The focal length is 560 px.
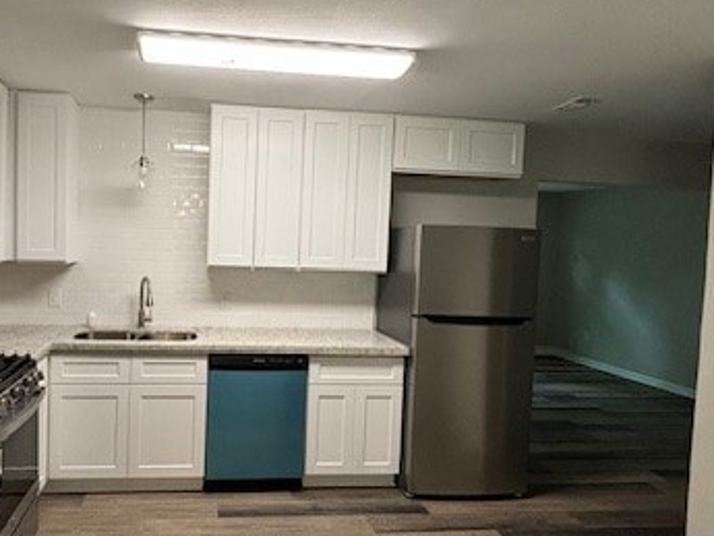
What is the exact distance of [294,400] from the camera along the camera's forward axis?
11.3 feet

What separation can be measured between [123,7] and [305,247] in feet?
6.48

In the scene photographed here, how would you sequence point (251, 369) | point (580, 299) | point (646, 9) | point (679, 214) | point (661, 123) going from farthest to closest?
point (580, 299)
point (679, 214)
point (661, 123)
point (251, 369)
point (646, 9)

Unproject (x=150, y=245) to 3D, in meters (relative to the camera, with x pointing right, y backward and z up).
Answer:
(-1.47, -3.75, 0.16)

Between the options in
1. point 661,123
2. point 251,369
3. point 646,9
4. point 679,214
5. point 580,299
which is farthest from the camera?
point 580,299

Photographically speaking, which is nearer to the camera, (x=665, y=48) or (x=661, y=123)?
(x=665, y=48)

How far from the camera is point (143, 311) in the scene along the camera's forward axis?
362cm

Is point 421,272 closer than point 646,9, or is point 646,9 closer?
point 646,9

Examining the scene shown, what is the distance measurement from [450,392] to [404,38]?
6.91 ft

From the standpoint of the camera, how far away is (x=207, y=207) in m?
3.72

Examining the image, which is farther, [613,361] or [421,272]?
[613,361]

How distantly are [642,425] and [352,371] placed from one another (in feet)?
11.2

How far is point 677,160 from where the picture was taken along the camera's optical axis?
4.92 metres

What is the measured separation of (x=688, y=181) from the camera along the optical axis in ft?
16.2

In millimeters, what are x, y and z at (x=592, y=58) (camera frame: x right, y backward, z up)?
(1032, -2824, 956)

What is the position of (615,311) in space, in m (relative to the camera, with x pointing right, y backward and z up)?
(3.19, -8.00, -0.56)

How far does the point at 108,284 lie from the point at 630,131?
3909 millimetres

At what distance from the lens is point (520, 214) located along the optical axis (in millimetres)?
4516

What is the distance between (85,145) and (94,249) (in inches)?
28.2

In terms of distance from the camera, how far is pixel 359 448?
357 cm

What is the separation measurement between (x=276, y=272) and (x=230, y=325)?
506mm

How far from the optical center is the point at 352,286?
4.16 metres

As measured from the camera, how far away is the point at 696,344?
22.7 ft
